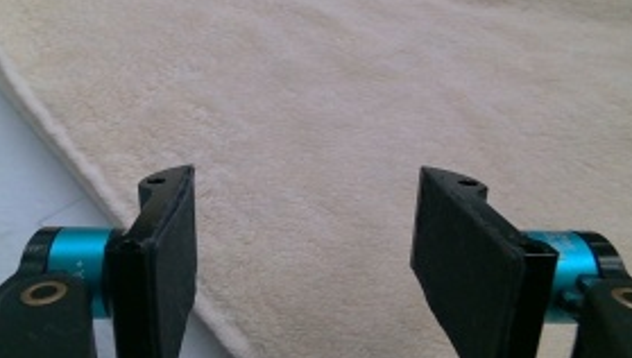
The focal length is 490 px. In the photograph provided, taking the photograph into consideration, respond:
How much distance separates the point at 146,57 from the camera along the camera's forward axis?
0.196m

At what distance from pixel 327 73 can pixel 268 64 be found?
2.6 cm

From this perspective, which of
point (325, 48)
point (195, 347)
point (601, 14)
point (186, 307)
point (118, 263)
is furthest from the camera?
point (601, 14)

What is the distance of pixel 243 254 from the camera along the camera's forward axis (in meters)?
0.152

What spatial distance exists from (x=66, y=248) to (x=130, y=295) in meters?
0.014

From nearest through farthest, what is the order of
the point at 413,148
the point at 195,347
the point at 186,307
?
1. the point at 186,307
2. the point at 195,347
3. the point at 413,148

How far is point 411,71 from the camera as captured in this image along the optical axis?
0.227m

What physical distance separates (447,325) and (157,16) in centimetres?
18.2

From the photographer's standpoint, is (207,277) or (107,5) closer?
(207,277)

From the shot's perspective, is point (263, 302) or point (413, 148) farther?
point (413, 148)

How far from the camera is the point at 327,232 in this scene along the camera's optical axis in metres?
0.164

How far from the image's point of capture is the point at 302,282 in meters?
0.150

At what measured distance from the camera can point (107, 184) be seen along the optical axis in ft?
0.514

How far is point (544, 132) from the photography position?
214 millimetres

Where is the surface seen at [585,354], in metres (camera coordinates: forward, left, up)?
(0.070, -0.036, -0.024)

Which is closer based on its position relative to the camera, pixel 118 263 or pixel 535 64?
pixel 118 263

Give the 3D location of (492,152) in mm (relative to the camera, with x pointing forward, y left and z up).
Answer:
(202, -68, 10)

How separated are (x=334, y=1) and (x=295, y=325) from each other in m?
0.170

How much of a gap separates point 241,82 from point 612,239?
0.148 m

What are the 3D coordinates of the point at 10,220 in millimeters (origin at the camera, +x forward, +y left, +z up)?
(144, 96, -13)

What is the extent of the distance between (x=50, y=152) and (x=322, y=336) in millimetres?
111

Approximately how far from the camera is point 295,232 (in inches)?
6.35

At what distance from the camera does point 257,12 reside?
231 millimetres
